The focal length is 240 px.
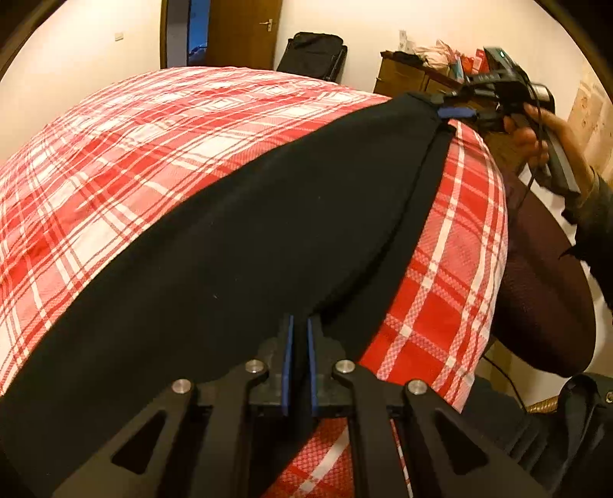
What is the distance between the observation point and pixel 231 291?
0.13 metres

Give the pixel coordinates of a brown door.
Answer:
(241, 34)

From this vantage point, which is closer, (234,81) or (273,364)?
(273,364)

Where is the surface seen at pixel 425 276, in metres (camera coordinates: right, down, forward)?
(0.086, 0.010, 0.145)

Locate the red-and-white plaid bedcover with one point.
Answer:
(134, 153)

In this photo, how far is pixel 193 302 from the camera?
0.405 ft

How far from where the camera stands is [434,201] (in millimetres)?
175

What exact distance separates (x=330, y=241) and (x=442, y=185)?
5.33 inches

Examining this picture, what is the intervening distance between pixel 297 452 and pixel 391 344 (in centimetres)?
8.2

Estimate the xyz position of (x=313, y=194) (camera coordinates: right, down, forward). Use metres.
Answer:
(0.010, -0.050, 0.169)

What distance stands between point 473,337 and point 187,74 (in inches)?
41.51

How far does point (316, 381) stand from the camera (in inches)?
2.90

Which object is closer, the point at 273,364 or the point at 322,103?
the point at 273,364

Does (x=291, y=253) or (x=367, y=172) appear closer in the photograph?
(x=291, y=253)

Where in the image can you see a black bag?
(312, 53)

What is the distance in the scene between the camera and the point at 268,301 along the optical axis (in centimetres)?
12.7

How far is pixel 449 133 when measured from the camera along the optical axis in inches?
9.97

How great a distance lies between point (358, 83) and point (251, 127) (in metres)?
2.09

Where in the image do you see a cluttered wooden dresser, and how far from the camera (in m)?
[405, 77], 1.043 m

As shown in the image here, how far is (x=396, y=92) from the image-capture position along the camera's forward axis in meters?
1.16

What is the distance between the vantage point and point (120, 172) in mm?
210
